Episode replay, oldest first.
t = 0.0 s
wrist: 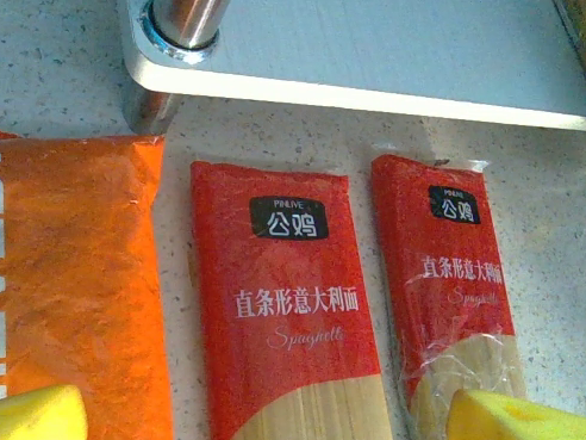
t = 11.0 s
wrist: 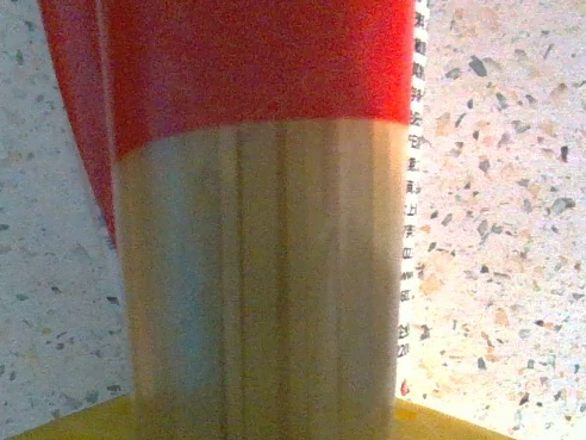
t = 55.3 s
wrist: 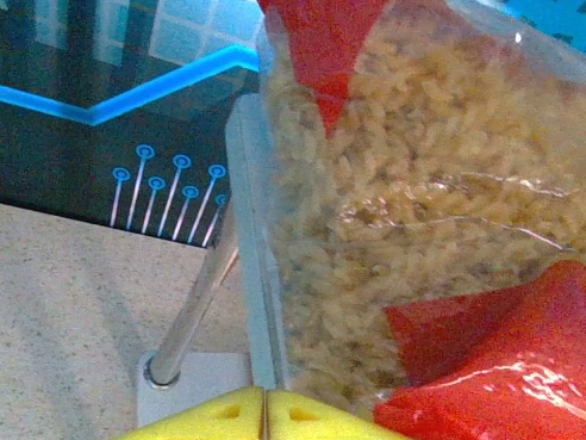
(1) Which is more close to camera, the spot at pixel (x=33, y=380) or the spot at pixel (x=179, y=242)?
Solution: spot at pixel (x=33, y=380)
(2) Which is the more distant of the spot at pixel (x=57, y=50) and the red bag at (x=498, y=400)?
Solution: spot at pixel (x=57, y=50)
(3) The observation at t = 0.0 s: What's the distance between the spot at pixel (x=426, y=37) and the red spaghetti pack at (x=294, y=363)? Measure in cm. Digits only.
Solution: 18.4
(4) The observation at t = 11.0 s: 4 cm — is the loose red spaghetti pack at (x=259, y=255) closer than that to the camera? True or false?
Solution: False
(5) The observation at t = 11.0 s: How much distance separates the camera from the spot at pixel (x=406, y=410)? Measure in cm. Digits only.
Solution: 7.9
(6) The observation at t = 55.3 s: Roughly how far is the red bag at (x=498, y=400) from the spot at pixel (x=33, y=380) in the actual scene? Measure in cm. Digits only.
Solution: 43.7
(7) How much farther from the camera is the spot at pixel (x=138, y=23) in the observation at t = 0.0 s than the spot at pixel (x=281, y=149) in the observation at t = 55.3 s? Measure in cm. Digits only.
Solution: 2.5
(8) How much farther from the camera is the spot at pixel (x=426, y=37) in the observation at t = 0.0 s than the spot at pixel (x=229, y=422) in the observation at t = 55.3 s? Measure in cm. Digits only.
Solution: 18.6
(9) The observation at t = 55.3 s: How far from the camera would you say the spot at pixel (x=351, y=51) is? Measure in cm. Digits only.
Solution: 13.0
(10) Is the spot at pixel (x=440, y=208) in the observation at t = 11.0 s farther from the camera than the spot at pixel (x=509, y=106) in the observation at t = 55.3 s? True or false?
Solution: False
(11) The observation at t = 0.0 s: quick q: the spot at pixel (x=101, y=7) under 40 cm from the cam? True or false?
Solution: True
